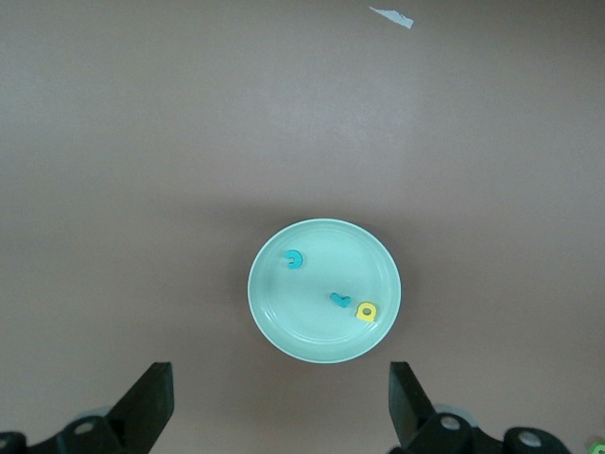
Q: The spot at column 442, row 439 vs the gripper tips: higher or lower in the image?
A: In the image, the spot at column 442, row 439 appears lower than the gripper tips.
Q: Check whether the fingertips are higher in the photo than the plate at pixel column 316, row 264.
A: No.
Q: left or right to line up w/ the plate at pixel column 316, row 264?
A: Horizontally, the plate at pixel column 316, row 264 is offset from the gripper to the right.
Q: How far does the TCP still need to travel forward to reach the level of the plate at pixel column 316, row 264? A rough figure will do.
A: Looking down the gripper's axis, the fingertips are behind the plate at pixel column 316, row 264 by 33 centimeters.
